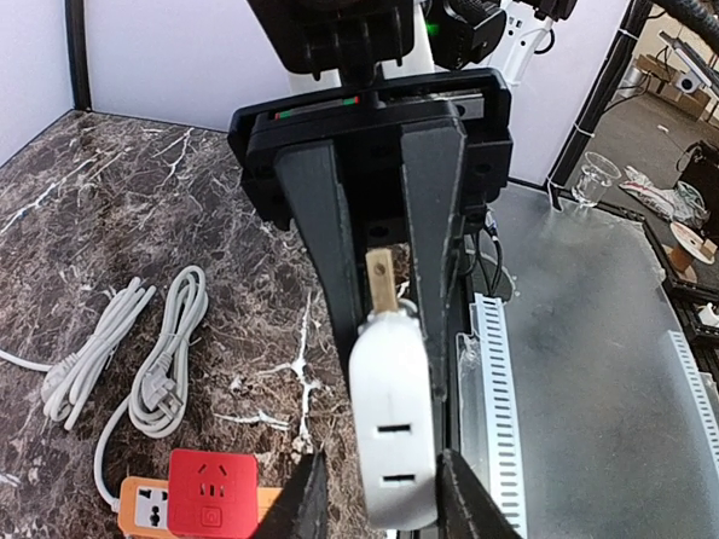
> Question for the scene: gripper goes 10 cm ahead in its facing direction — is the red cube plug at pixel (213,505) still beyond it?
No.
> Please say distance from gripper finger tip until the white plug at pixel (388,363). Give it in cm. Tell me briefly.
It measures 3.1 cm.
> Per the end effector's camera, does it need to go up or down to point at the red cube plug at pixel (213,505)? Tell me briefly.
The gripper should go down.
